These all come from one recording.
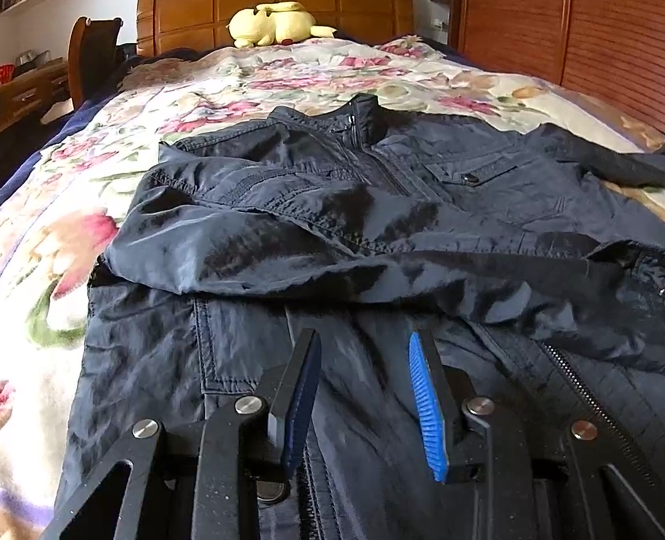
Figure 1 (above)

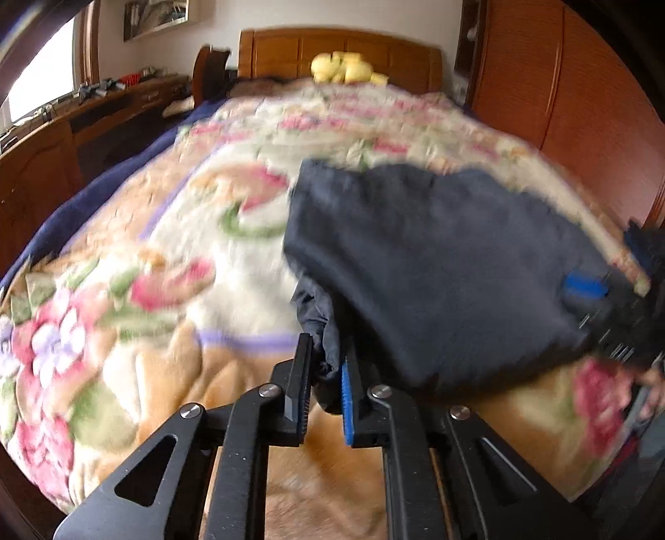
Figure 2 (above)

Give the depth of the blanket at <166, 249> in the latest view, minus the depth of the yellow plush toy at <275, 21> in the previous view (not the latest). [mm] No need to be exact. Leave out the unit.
-938
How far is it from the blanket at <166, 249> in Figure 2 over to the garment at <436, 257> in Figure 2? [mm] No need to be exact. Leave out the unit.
251
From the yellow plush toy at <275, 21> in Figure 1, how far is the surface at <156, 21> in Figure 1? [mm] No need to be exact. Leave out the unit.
648
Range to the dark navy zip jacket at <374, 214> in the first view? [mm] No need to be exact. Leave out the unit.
243
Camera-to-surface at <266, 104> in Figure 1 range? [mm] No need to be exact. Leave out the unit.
599
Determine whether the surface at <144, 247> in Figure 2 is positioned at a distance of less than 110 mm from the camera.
no
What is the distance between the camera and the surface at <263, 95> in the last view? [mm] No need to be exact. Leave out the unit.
1003
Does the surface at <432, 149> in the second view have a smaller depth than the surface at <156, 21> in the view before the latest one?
yes
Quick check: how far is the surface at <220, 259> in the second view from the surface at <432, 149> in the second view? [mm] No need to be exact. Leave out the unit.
516
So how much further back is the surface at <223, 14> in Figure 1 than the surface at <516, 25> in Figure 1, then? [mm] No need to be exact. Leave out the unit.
359
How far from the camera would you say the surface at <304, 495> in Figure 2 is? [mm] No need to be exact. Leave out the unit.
81
